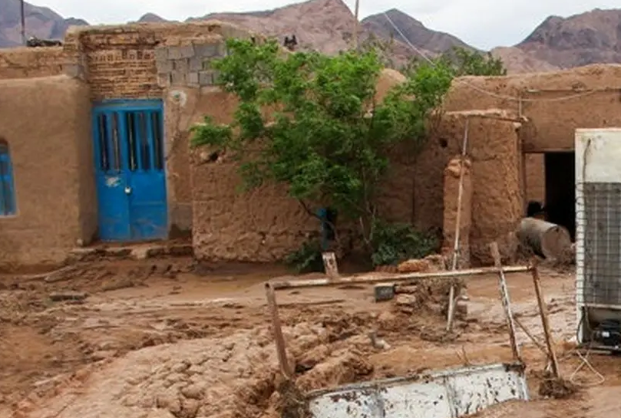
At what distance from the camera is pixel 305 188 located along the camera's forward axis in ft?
39.7

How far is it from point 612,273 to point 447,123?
5323mm

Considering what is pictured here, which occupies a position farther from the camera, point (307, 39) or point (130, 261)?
point (307, 39)

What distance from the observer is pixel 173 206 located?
49.9 feet

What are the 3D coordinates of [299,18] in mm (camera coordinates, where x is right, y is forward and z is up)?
(-621, 55822, 11161)

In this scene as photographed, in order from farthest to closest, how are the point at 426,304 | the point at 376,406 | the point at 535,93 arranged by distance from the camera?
1. the point at 535,93
2. the point at 426,304
3. the point at 376,406

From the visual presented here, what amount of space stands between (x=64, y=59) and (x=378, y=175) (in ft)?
19.1

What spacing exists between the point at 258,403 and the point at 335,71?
21.5 feet

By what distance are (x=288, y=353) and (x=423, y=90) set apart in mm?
5830

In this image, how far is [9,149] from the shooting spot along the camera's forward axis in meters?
15.0

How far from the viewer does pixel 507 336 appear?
28.9 ft

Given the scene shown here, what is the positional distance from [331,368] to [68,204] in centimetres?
871

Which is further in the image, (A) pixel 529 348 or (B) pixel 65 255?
(B) pixel 65 255

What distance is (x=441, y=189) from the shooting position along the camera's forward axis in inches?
518

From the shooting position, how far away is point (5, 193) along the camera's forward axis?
15.3 m

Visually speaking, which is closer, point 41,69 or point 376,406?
point 376,406

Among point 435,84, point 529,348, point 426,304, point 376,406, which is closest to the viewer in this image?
point 376,406

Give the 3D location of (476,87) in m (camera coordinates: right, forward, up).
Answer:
(2.63, 15.04, 1.92)

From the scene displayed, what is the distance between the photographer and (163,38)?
1510cm

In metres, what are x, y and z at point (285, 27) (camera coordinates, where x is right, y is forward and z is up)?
(-1.39, 54.19, 10.27)

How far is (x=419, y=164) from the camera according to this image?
1321 cm

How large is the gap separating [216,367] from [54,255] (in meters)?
8.70

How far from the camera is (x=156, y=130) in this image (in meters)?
15.5
